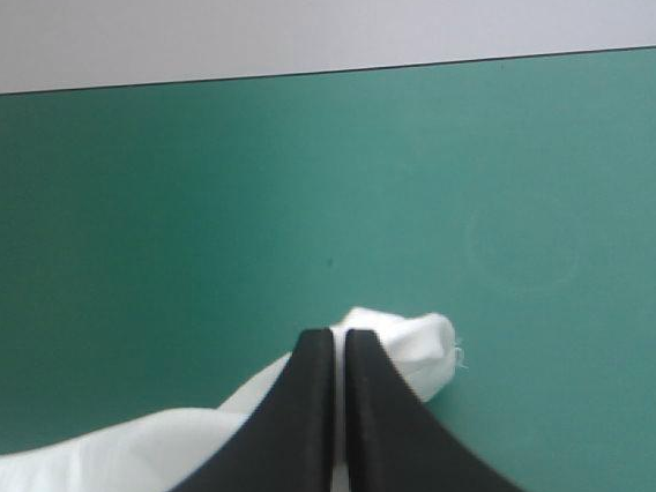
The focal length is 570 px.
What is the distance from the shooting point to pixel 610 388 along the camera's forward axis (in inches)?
10.74

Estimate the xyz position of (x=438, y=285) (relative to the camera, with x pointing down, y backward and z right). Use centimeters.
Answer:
(2.1, -30.7, 5.9)

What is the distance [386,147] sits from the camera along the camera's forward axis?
353mm

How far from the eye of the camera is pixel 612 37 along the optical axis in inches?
14.69

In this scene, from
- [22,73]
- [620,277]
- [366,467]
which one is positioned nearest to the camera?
[366,467]

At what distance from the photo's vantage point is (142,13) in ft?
1.436

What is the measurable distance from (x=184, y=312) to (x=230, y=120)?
0.447 feet

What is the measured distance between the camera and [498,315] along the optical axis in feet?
0.971

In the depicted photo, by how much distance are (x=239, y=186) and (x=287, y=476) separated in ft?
0.972

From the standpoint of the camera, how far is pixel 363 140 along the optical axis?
0.358 m

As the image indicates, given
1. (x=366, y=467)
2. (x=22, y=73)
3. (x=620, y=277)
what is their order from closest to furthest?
(x=366, y=467) → (x=620, y=277) → (x=22, y=73)

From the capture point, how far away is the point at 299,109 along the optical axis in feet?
1.234

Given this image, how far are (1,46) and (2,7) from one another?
0.147 ft

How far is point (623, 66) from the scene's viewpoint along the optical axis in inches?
14.09

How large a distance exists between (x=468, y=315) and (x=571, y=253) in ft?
0.216

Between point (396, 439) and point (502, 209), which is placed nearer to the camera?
point (396, 439)

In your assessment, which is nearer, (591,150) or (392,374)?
(392,374)

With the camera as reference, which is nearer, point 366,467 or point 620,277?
point 366,467

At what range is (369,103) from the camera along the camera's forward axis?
0.370 metres

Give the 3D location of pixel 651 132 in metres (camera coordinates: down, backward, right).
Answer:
(-0.067, -0.334, 0.189)

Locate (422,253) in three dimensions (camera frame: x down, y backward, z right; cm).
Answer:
(0.4, -31.7, 5.2)

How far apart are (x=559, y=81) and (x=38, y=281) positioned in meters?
0.341

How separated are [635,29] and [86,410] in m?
0.406
